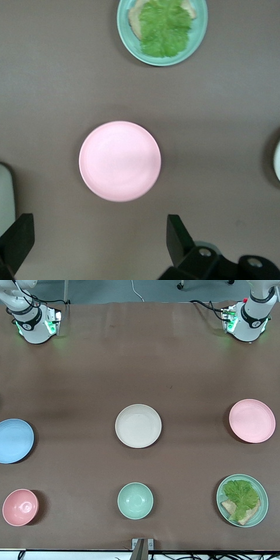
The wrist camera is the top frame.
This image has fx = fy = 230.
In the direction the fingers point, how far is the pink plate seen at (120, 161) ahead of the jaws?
40.9 centimetres.

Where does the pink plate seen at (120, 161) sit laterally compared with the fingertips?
Right 2.5 centimetres.

